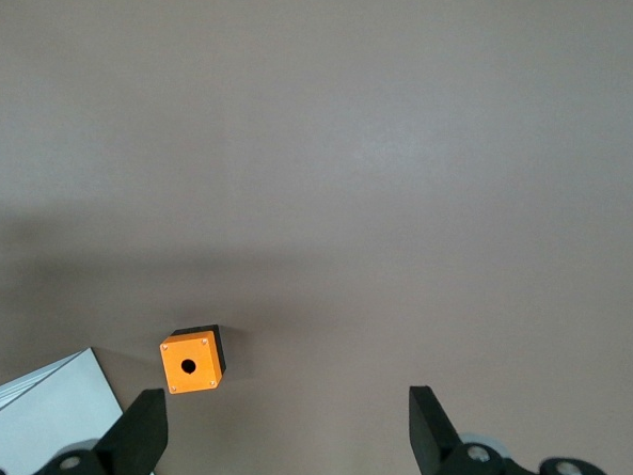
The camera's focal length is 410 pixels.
From where this photo was taken, how far away is the surface at (8,471)?
roughly 436 mm
What's the length of the vector from the surface at (188,359) to the surface at (275,310)?
roughly 147 mm
Say how far the surface at (617,285) is from the surface at (8,471).
roughly 841 mm
Work out how far the surface at (275,310) is from the camera's viewpoint.
roughly 647 mm
If I'm looking through this camera, how far away is the surface at (188,359)?
roughly 602 mm
What's the camera depth reading for the surface at (589,146)?
roughly 611 mm
